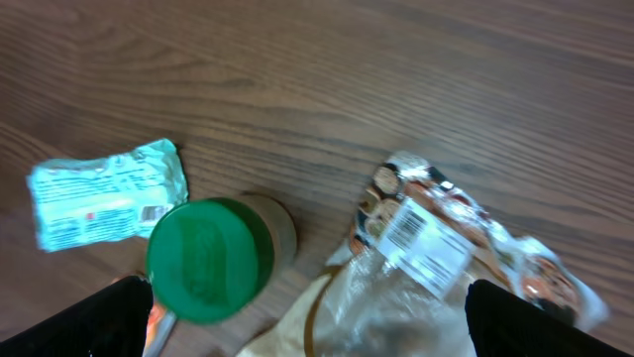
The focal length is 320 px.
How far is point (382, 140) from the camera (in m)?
0.233
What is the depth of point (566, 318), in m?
0.188
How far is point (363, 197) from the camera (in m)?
0.234
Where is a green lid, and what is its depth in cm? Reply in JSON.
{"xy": [210, 249], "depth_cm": 16.4}
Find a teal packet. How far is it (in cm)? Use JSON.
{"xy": [104, 197], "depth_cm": 24.7}
